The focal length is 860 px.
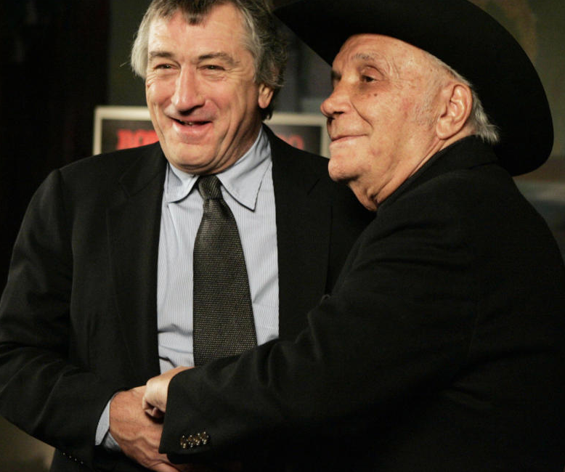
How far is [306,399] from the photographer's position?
1238 millimetres

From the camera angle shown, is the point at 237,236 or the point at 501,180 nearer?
the point at 501,180

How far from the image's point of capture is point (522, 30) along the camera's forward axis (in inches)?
214

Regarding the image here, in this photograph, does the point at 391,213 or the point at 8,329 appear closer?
the point at 391,213

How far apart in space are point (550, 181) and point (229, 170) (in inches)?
153

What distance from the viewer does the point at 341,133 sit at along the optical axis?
154 centimetres

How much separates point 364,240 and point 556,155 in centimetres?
442

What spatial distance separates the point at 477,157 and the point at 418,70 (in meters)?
0.18

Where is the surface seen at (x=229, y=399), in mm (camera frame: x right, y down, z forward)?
(-80, 245, 1299)

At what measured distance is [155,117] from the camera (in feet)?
6.29

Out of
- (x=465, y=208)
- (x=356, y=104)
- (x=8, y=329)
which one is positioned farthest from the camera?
(x=8, y=329)

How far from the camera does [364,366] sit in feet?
4.02

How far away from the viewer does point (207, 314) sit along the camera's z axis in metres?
1.78

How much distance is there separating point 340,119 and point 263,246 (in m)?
0.44

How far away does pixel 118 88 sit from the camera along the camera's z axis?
5.68 metres

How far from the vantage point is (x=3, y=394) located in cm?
175

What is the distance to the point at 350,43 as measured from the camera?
1558 mm

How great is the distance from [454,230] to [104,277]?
0.83 m

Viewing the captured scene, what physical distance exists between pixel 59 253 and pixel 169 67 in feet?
1.54

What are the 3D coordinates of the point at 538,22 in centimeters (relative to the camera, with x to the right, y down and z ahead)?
(162, -135, 544)

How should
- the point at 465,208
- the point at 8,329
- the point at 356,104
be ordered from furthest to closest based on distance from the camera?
1. the point at 8,329
2. the point at 356,104
3. the point at 465,208

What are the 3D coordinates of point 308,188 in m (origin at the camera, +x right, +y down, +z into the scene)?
(0.06, -0.11, 1.95)

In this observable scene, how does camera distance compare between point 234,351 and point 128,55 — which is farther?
point 128,55
